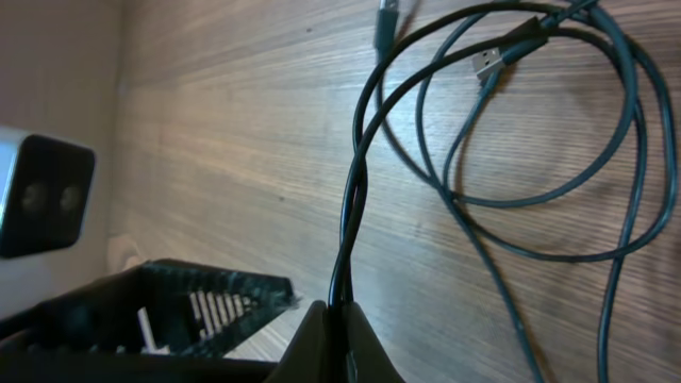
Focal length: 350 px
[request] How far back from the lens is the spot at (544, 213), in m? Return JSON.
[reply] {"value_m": 0.184}
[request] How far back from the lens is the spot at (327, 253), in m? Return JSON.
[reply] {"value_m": 0.293}
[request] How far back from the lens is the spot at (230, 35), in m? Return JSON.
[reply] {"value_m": 0.401}
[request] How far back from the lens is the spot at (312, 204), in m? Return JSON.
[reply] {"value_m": 0.305}
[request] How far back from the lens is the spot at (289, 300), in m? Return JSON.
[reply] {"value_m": 0.184}
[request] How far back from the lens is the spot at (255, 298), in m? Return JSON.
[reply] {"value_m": 0.183}
